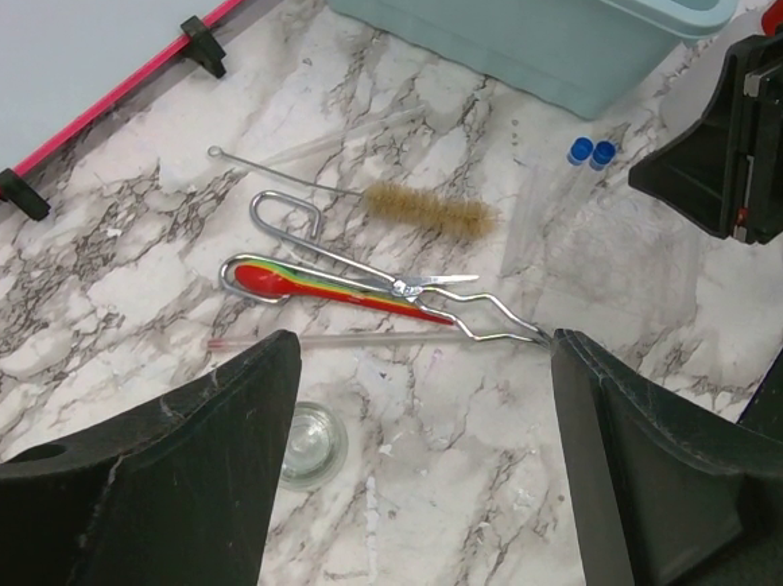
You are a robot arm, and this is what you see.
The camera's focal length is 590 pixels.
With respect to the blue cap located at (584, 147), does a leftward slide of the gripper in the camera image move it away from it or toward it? Away from it.
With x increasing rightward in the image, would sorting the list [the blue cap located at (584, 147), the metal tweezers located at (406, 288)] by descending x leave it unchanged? Yes.
